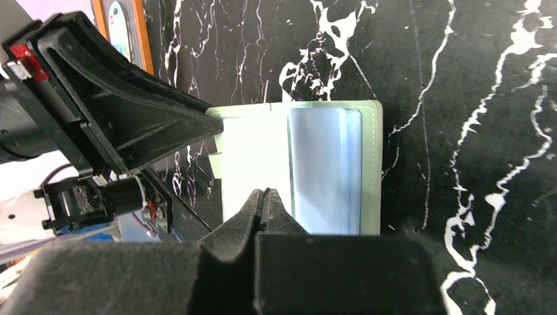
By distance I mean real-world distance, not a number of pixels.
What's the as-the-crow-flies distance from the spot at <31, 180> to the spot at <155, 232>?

36.6 cm.

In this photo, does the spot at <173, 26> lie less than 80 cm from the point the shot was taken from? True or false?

True.

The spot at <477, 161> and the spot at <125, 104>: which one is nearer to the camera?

The spot at <477, 161>.

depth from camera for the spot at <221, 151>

24.5 cm.

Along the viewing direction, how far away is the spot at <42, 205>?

39.5 cm.

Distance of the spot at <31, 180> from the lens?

64.3 cm.

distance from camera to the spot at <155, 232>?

52.8 cm.

